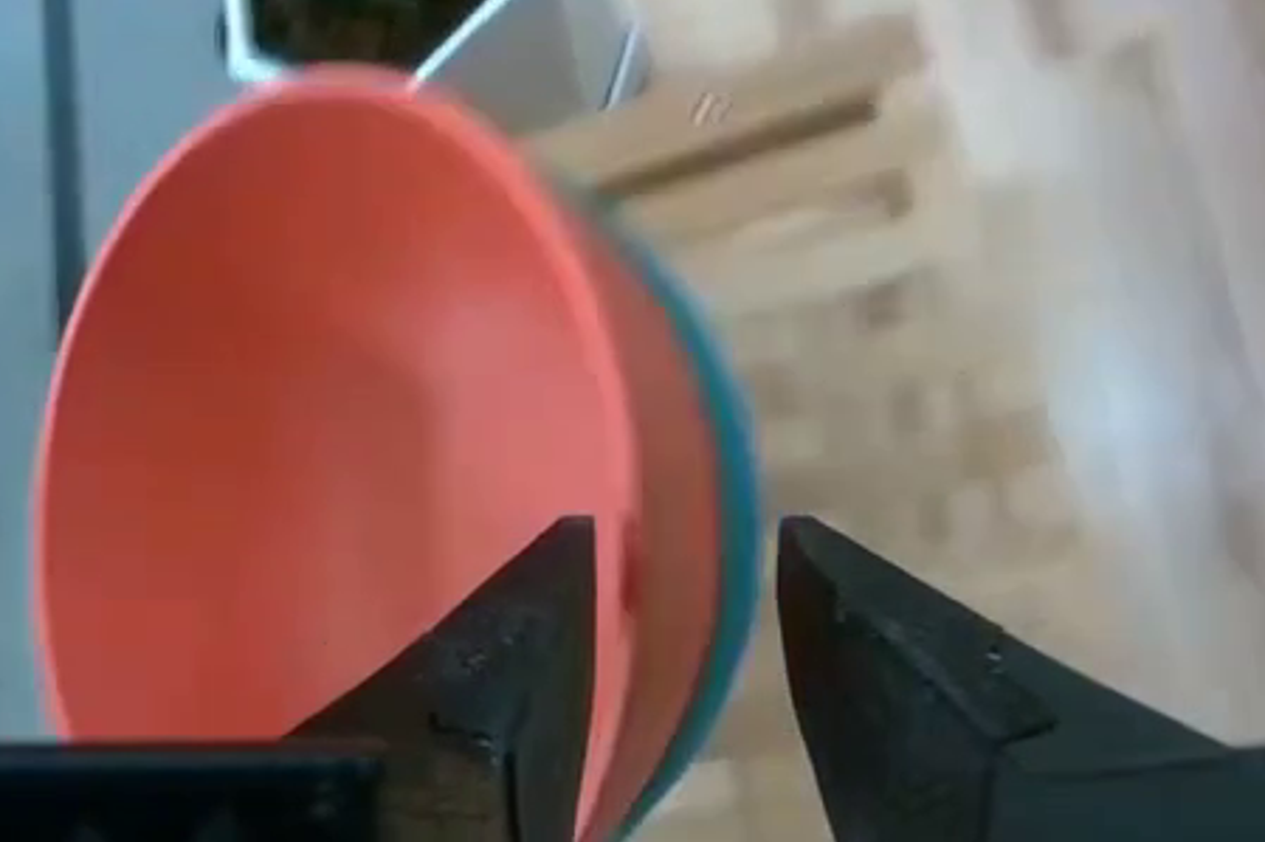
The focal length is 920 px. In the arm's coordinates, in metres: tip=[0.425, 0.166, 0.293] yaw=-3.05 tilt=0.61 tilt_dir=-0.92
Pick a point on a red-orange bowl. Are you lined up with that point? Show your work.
Red-orange bowl: at (319, 415)
Spot straight below the gripper: (877, 544)
Offset right in the picture ≈ -0.110 m
Offset up in the picture ≈ 0.030 m
Picture right, in the arm's axes = (cos(yaw), sin(yaw)) = (cos(-3.05), sin(-3.05)) = (-0.996, -0.091)
Picture up, in the arm's axes = (-sin(yaw), cos(yaw)) = (0.091, -0.996)
Move = offset right × picture right + offset up × picture up = -0.110 × (-0.996, -0.091) + 0.030 × (0.091, -0.996) = (0.112, -0.020) m
Goal = tip + move = (0.425, 0.166) + (0.112, -0.020) = (0.537, 0.146) m
Length of the move = √(0.112² + (-0.020)²) = 0.114 m
Lined up (within 0.02 m)? 0.114 ≥ 0.02, so no
